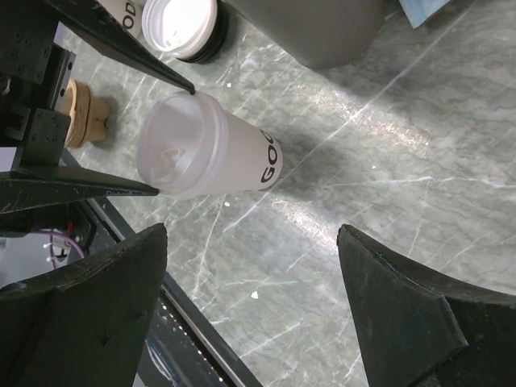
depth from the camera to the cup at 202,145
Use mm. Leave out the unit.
226
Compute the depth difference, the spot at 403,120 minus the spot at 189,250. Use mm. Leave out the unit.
-142
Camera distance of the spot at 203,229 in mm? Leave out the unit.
392
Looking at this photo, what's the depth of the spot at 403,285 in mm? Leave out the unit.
81
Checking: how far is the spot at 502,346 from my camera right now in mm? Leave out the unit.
51
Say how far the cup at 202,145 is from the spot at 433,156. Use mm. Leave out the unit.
179
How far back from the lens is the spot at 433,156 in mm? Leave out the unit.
248
